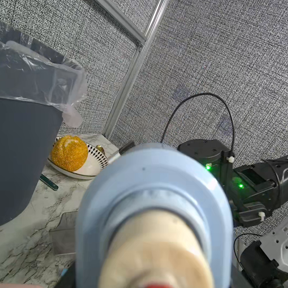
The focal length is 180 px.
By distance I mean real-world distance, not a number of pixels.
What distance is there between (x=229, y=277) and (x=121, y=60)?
83.6 cm

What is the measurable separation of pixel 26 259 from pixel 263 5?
3.036 ft

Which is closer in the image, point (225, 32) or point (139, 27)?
point (225, 32)

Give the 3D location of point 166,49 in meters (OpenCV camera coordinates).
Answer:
(0.102, -0.388, 0.798)

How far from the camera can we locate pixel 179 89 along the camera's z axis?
0.778 m

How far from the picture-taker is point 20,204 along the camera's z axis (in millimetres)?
331

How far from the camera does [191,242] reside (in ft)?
0.186

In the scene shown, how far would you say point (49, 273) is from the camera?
3.26 inches

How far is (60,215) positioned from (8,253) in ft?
0.363

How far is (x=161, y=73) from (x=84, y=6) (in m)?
0.371

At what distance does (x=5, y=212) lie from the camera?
1.011 feet

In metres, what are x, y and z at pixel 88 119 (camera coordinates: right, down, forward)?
(-0.247, -0.105, 0.823)

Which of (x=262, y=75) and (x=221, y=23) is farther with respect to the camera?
(x=221, y=23)

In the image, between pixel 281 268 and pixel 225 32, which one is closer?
pixel 281 268

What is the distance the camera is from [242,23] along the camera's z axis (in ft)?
2.145

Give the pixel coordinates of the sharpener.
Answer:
(153,207)

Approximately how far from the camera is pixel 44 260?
0.257 ft

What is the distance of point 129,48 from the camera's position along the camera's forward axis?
2.625ft
